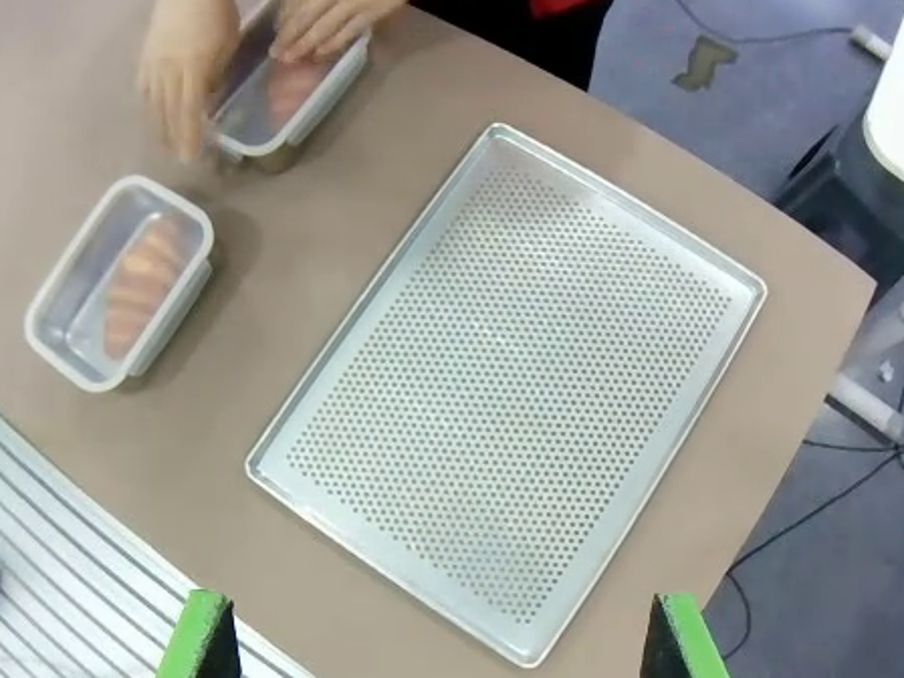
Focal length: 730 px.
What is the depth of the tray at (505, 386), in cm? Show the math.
True span ≈ 41.1 cm
Edge pixels: (384, 576), (639, 201)
Span in pixels = √((639 - 384)² + (576 - 201)²) = 453 px
Depth = focal length · true span / span in pixels = 730 · 41.1 / 453 = 66.2 cm
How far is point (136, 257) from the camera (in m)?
0.637
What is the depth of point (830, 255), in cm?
64.0
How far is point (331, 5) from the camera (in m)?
0.578
